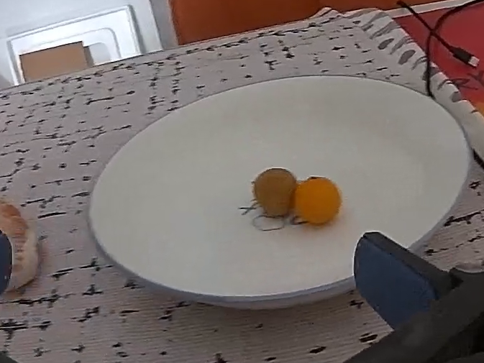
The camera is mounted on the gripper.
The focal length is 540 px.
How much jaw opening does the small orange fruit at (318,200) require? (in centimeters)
My estimate is 2.5 centimeters.
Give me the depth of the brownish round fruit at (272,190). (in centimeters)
It's 28.3 centimeters away.
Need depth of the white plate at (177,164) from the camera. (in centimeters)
Looks like 34.2 centimeters.
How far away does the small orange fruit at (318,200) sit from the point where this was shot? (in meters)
0.266 meters.
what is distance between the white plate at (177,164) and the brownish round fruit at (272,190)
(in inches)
Best guess: 3.1 inches.
